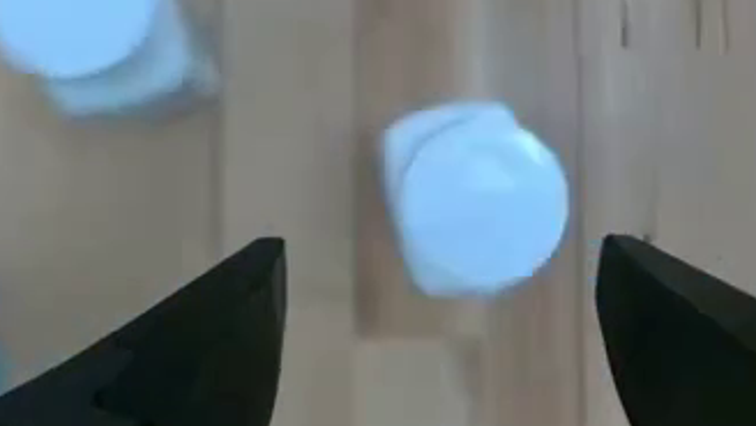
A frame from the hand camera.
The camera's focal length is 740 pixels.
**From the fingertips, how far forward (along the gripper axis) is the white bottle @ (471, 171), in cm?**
6.2

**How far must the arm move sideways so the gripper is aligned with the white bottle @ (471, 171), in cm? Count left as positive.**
-1.1

